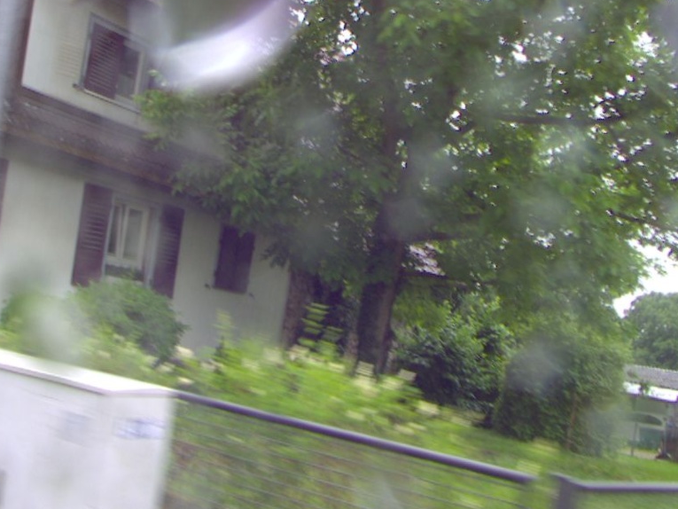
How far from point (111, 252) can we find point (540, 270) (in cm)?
699

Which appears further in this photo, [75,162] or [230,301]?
[230,301]

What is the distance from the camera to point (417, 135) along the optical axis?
38.3ft

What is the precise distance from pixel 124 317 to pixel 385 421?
20.5ft

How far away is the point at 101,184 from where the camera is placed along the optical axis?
13048mm

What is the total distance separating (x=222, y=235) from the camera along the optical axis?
15469mm

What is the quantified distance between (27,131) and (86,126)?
165 cm

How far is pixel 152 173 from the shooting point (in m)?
13.8

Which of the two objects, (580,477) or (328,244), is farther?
(328,244)

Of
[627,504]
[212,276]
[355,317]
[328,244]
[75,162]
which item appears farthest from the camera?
[355,317]

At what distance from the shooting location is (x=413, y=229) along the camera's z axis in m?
13.4

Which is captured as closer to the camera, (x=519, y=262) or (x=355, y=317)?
(x=519, y=262)

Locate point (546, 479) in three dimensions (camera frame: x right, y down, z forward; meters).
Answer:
(2.58, 2.74, 11.36)

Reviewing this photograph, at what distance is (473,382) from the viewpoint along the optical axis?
60.1 feet

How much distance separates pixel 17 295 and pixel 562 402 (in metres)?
10.9

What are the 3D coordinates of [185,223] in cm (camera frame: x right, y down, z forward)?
(-261, -50, 1466)

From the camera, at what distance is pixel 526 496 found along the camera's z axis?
30.2ft

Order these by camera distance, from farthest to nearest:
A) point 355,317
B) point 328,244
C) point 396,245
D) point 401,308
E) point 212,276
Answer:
point 355,317
point 401,308
point 212,276
point 396,245
point 328,244

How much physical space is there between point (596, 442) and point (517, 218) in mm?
8323

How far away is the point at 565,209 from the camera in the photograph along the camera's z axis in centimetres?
997

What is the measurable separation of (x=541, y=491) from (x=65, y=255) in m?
7.23

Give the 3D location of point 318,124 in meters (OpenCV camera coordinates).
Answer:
(-0.29, -1.61, 11.51)

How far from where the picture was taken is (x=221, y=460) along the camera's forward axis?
26.3 ft
